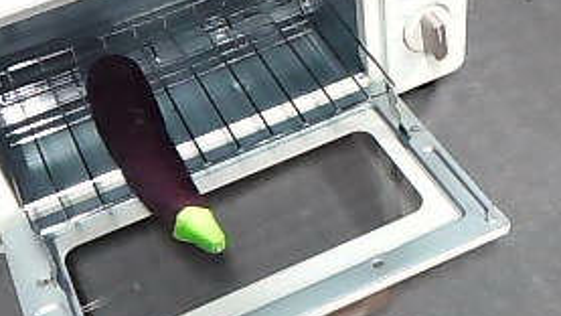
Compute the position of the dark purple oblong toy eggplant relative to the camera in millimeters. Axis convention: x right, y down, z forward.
(-88, -34, 548)

